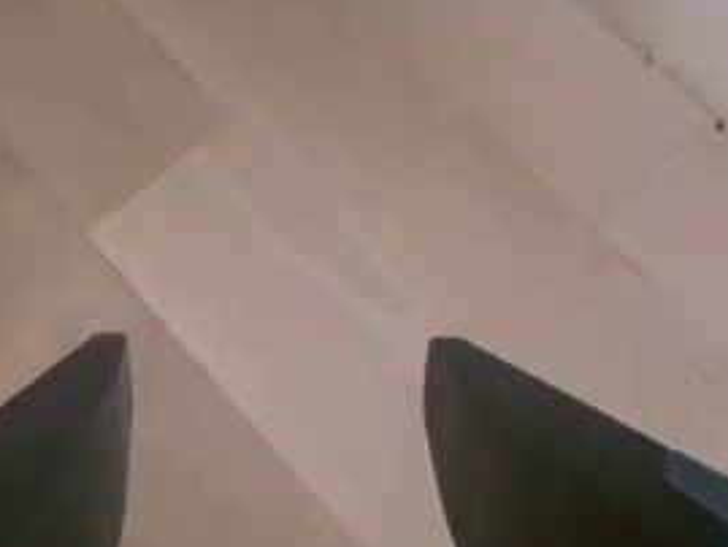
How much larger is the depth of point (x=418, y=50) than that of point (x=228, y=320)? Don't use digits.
Thirty-three millimetres.
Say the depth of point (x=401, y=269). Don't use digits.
Two hundred fourteen millimetres.
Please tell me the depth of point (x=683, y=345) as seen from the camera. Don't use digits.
Two hundred twenty millimetres.
